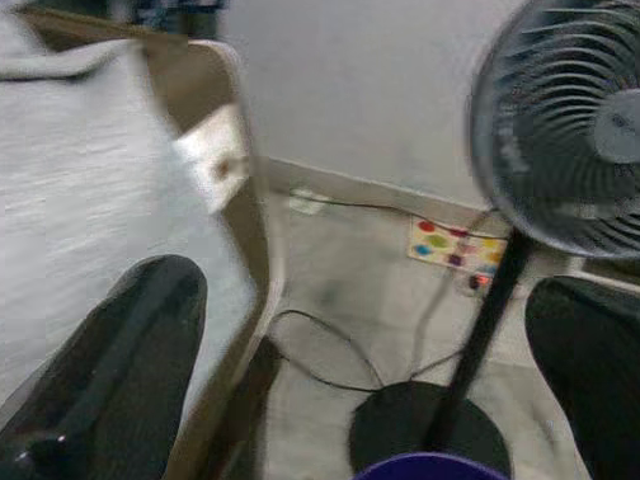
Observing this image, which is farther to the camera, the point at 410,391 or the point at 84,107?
the point at 410,391

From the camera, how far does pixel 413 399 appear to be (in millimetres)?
967

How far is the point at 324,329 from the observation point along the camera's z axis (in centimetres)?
110.8

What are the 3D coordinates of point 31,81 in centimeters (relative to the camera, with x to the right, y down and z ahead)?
(-11.5, -6.3, 21.0)

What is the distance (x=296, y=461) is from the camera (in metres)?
0.867

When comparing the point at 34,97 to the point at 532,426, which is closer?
the point at 34,97

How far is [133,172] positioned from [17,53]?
81mm

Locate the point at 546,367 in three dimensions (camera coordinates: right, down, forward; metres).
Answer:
(0.043, 0.024, 0.096)

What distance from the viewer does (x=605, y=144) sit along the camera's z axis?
436 millimetres

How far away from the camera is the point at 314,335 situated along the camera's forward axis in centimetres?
109.0

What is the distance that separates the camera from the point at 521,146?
471 mm

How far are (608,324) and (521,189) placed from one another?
43.8cm

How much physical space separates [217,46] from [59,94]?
0.538ft

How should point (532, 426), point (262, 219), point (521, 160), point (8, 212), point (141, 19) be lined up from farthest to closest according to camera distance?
point (532, 426) > point (141, 19) > point (521, 160) > point (262, 219) > point (8, 212)

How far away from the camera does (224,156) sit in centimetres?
34.2

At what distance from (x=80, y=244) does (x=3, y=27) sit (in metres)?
0.124

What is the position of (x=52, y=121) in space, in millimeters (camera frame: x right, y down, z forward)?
(-97, -43, 191)

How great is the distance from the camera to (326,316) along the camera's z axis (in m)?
1.138

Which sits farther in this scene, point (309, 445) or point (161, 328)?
point (309, 445)

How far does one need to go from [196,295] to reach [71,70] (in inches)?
6.64

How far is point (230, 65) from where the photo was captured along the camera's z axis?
1.162 ft

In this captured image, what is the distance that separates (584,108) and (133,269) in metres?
0.446

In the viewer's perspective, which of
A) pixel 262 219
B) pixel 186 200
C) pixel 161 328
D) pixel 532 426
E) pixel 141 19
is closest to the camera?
pixel 161 328
